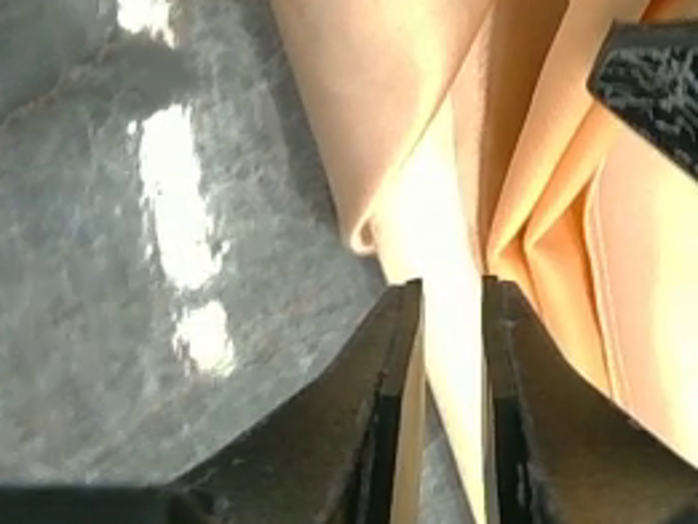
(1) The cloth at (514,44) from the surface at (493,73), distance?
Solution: 0.7cm
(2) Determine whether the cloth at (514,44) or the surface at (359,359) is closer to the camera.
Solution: the surface at (359,359)
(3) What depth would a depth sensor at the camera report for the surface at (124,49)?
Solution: 18.2cm
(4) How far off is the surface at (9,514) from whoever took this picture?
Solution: 3.7cm
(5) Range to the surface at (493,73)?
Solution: 19.2cm
